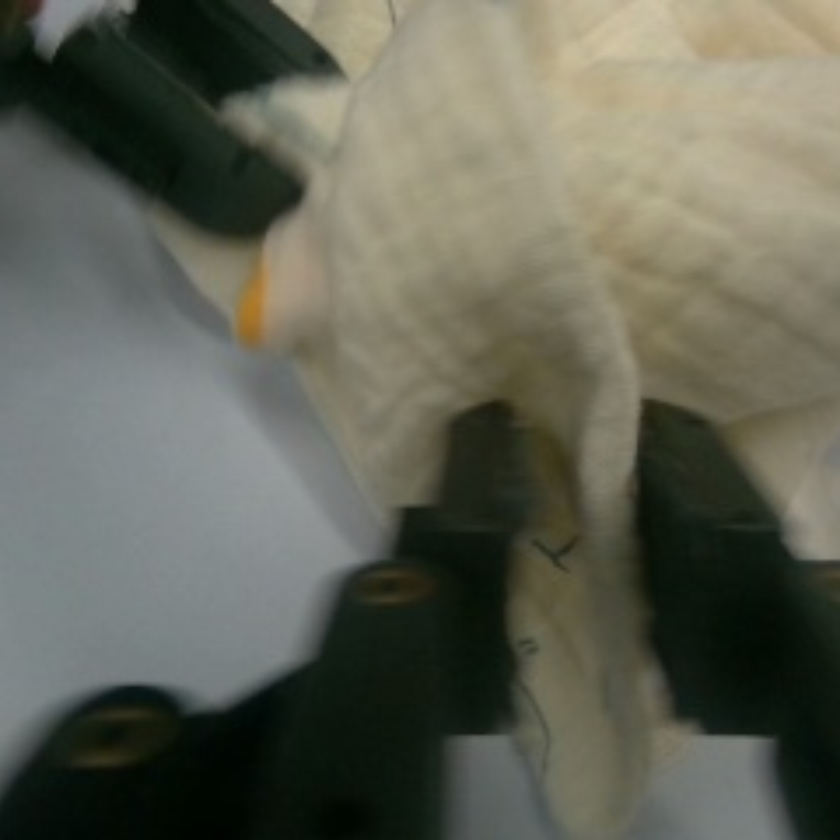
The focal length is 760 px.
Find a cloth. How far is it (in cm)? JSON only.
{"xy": [649, 194], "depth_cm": 9.4}
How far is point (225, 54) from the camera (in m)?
0.12
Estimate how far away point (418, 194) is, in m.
0.09
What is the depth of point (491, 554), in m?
0.07
